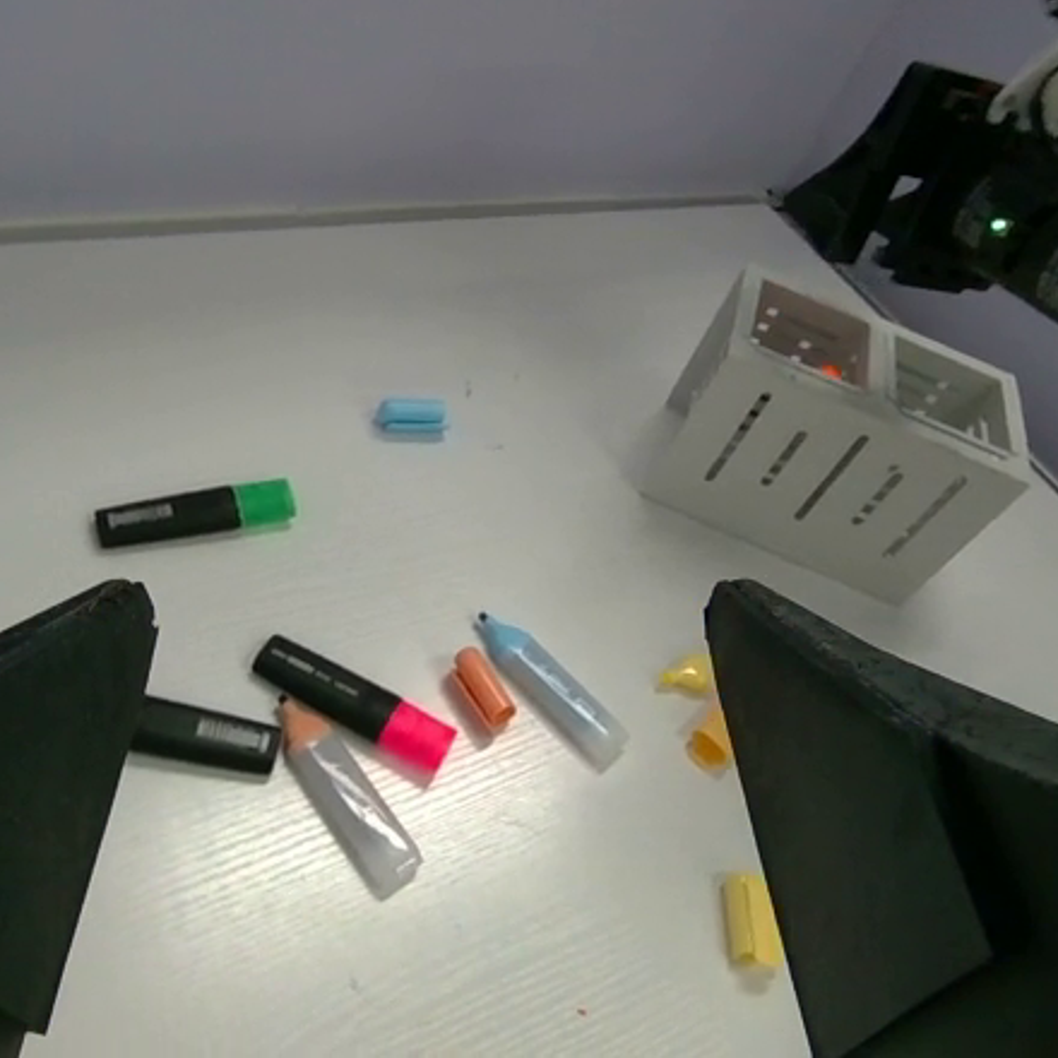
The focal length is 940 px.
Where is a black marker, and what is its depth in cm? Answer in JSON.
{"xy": [176, 732], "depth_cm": 41.5}
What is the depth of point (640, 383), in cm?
69.8
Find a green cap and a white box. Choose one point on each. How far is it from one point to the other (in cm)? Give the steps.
Green cap: pixel (268, 503), depth ≈ 51.3 cm
White box: pixel (845, 443), depth ≈ 54.1 cm
Gap across the image ≈ 32.8 cm
Depth gap = 54.1 − 51.3 = 2.8 cm
Distance = √(gap across the image² + depth gap²) = √(32.8² + 2.8²) = 32.9 cm
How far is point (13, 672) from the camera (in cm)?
10.7
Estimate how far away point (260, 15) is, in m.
0.620
